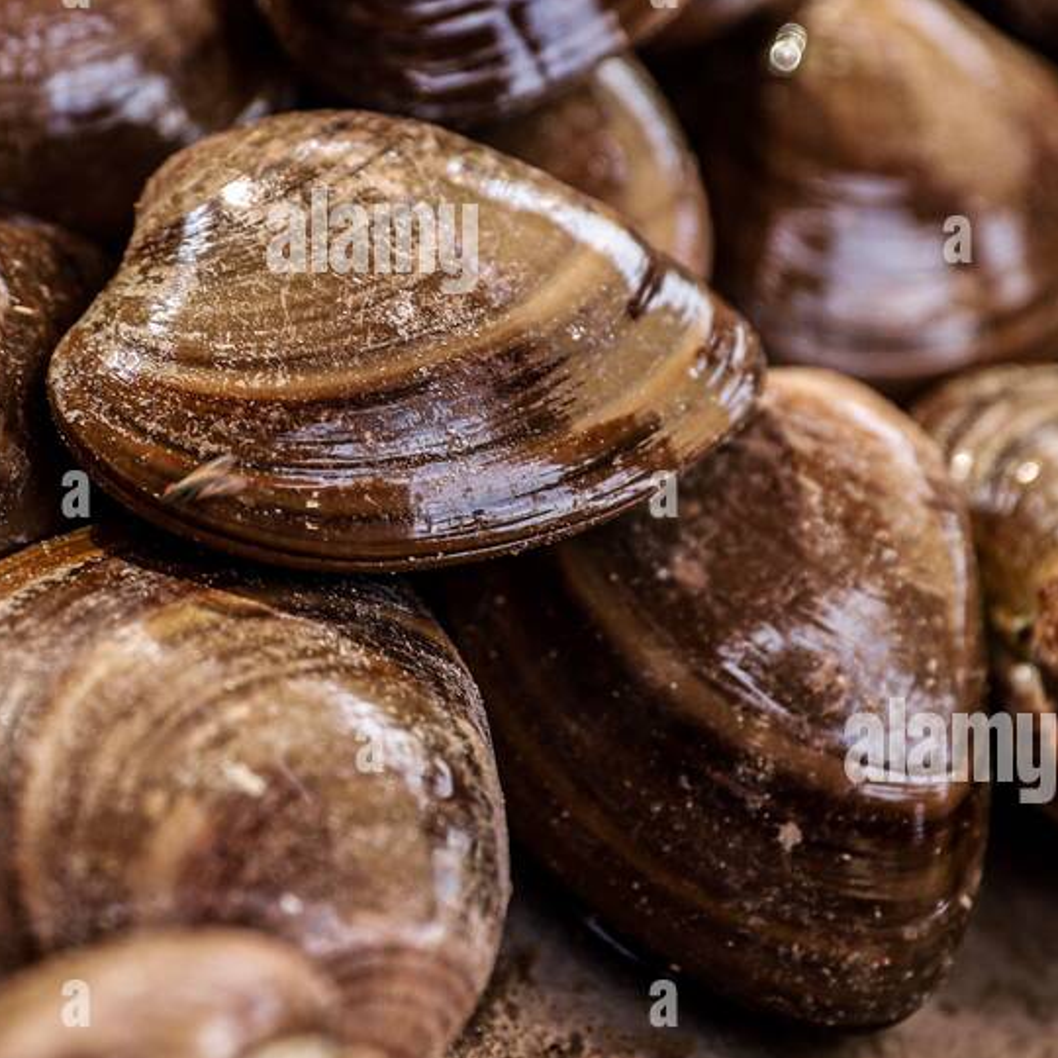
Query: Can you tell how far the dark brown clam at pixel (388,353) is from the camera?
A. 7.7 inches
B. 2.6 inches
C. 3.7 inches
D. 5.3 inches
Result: A
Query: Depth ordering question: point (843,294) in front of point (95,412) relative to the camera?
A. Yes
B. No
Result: B
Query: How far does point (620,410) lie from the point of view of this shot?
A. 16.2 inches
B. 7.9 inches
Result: B
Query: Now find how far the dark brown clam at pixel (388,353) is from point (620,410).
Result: 0.7 inches
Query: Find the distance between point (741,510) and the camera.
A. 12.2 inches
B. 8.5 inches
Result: B
